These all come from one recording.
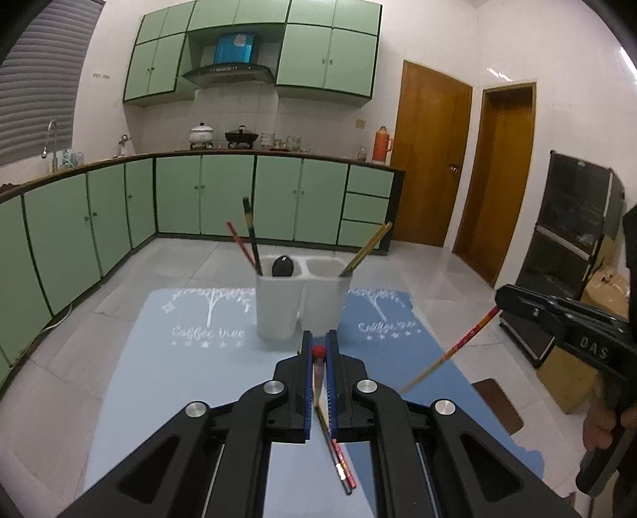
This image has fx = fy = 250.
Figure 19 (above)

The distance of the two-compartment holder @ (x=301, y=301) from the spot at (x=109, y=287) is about 1.570 meters.
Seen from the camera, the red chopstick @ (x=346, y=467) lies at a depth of 0.210 meters.
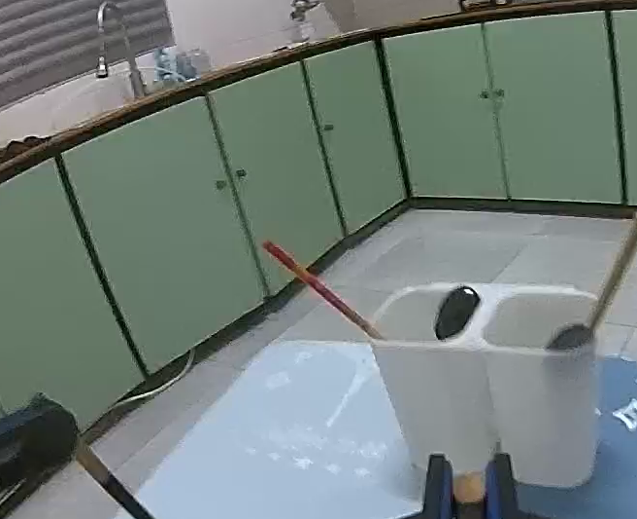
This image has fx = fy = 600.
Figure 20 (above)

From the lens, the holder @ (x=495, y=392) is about 0.354 meters away.
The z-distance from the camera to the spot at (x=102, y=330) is 1.588 meters.
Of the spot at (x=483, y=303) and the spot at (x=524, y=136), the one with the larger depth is the spot at (x=524, y=136).
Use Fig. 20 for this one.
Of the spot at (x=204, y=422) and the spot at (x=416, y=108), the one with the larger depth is the spot at (x=416, y=108).
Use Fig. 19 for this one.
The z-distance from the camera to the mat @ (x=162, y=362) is 0.308 meters.
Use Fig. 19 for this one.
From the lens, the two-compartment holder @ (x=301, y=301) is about 0.391 meters away.
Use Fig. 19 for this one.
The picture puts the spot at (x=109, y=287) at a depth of 1.208 meters.
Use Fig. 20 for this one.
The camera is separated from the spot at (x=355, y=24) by 2.959 meters.
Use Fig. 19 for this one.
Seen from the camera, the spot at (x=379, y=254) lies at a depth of 2.236 meters.
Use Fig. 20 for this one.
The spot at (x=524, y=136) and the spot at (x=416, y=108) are 0.475 meters apart.
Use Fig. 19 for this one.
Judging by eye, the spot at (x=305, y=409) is 0.068 meters from the camera.
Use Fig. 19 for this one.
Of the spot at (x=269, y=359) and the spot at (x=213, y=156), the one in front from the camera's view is the spot at (x=269, y=359).
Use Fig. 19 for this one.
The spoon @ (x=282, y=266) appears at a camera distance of 0.412 meters.
